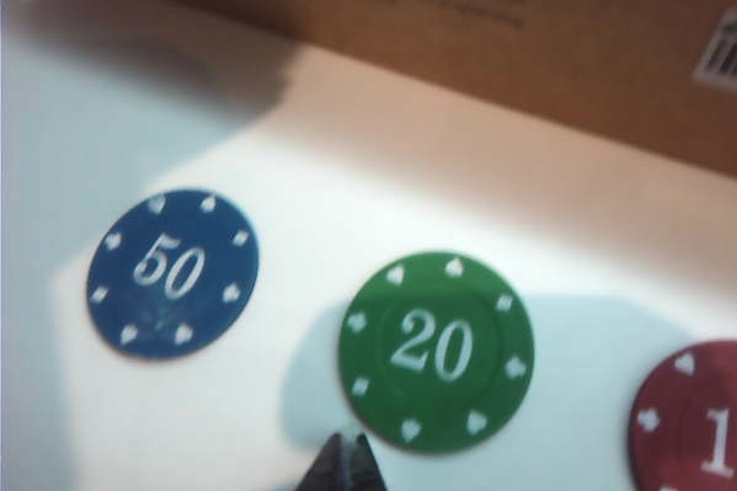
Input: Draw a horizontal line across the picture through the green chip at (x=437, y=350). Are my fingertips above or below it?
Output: below
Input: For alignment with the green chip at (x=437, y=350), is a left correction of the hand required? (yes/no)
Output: no
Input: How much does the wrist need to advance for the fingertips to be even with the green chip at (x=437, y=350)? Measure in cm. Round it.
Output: approx. 2 cm
